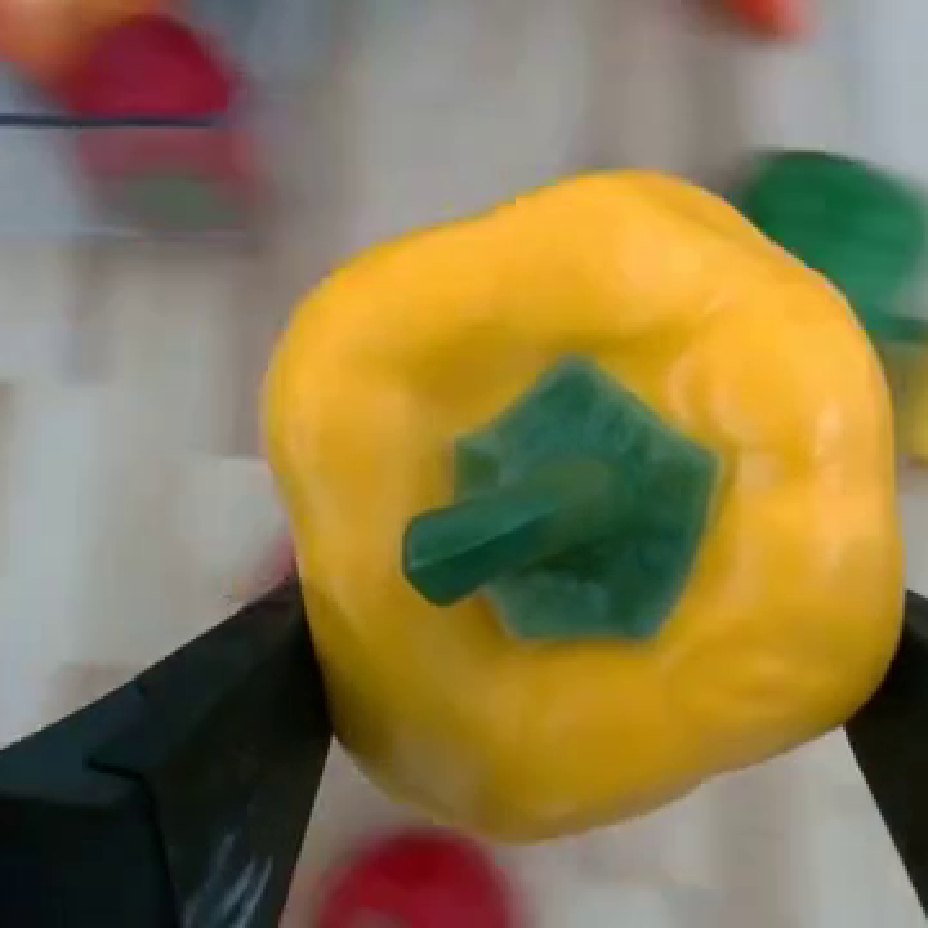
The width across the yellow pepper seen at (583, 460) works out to 6.0 cm.
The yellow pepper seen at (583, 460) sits 7.8 cm from the camera.
